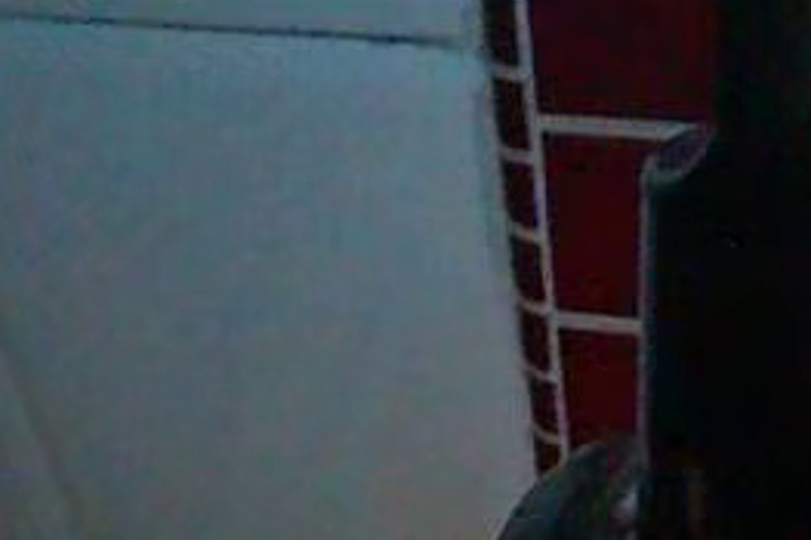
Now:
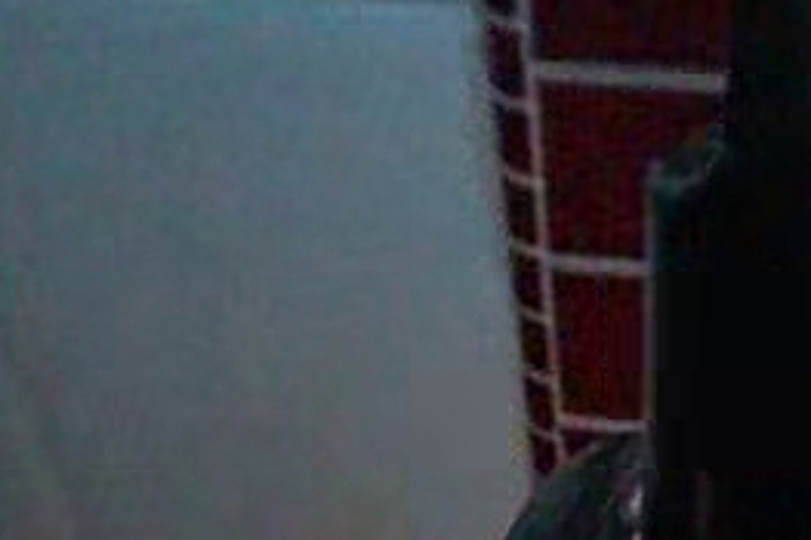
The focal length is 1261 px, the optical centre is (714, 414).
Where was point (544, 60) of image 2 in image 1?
[548, 112]
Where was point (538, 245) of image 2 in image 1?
[544, 301]
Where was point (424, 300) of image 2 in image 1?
[430, 354]
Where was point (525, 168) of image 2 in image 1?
[531, 223]
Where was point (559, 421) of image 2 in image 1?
hidden
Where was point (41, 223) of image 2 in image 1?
[55, 270]
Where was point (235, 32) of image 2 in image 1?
[240, 80]
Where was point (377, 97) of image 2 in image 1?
[381, 147]
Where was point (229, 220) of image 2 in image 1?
[237, 269]
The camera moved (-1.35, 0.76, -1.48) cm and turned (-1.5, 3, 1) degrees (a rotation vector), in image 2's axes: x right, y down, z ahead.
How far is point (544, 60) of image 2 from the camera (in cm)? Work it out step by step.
In image 1: (548, 112)
Lens distortion: small
Corrected for the turn = (548, 112) rotated by (1.5, -3, -1) degrees = (473, 78)
Disparity in x = 473 - 544 = -71 px
Pixels from centre = 473 - 714 = -241 px
Depth = (focal length * move right - pixels from centre * move ahead) / disparity = (1261 * (-1.35) - (-241) * (-1.48)) / (-71) = (-1702.35 - 356.68) / (-71) = -2059.03 / (-71) = 29.0 cm
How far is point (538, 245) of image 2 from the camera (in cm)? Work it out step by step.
In image 1: (544, 301)
Lens distortion: small
Corrected for the turn = (544, 301) rotated by (1.5, -3, -1) degrees = (473, 270)
Disparity in x = 473 - 538 = -65 px
Pixels from centre = 473 - 714 = -241 px
Depth = (focal length * move right - pixels from centre * move ahead) / disparity = (1261 * (-1.35) - (-241) * (-1.48)) / (-65) = (-1702.35 - 356.68) / (-65) = -2059.03 / (-65) = 31.7 cm
